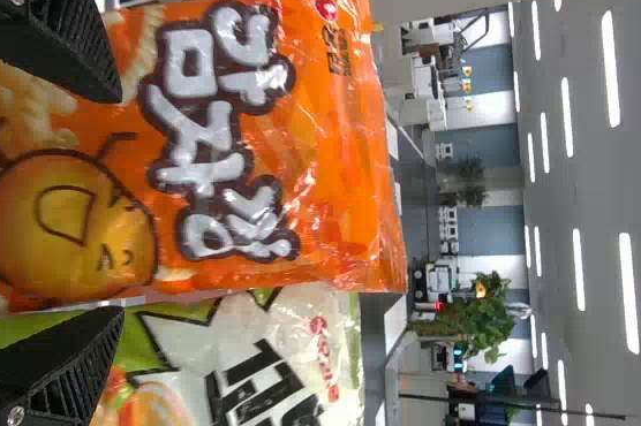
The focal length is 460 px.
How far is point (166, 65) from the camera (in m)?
0.199
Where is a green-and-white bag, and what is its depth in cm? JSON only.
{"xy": [293, 388], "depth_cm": 21.9}
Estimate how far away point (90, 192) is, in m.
0.195
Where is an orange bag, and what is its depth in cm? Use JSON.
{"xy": [257, 137], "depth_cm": 20.2}
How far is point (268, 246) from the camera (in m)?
0.210
